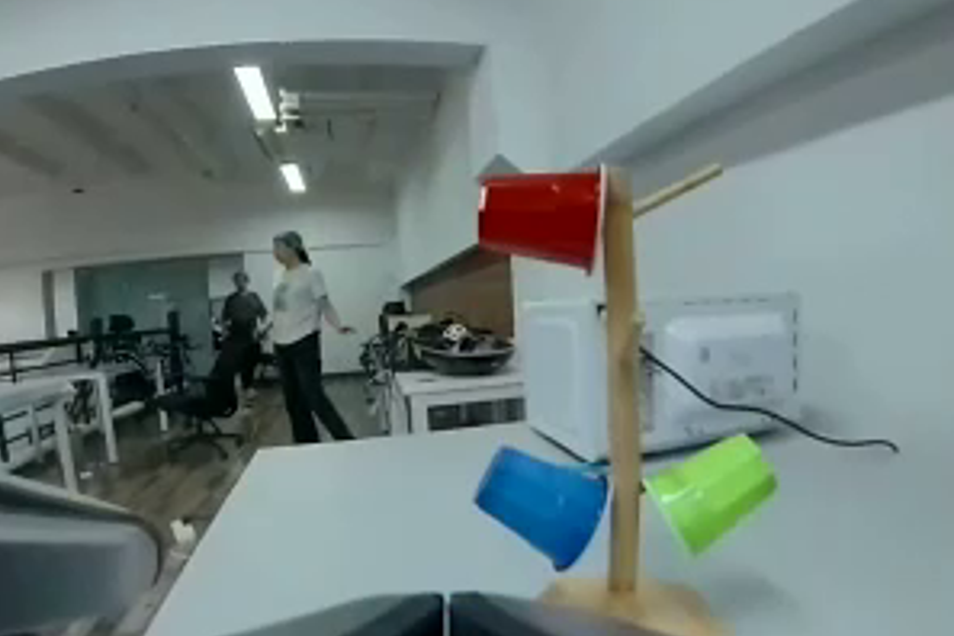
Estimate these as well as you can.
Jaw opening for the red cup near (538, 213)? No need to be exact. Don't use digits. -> Fifty-two millimetres.
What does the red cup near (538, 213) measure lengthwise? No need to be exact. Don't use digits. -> Seventy-four millimetres.
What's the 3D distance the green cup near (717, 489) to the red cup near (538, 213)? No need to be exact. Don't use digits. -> Two hundred eleven millimetres.
